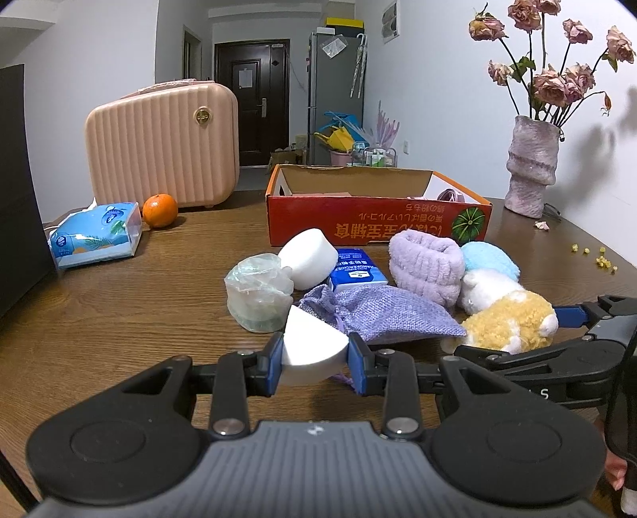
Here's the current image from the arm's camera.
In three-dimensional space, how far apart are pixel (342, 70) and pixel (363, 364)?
314.4 cm

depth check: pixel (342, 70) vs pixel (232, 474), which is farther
pixel (342, 70)

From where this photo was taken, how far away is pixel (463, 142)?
117.0 cm

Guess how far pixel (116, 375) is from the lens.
19.1 cm

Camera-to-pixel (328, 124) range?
270.3 cm

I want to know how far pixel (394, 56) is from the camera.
176.4 cm

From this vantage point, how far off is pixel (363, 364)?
10.7 cm

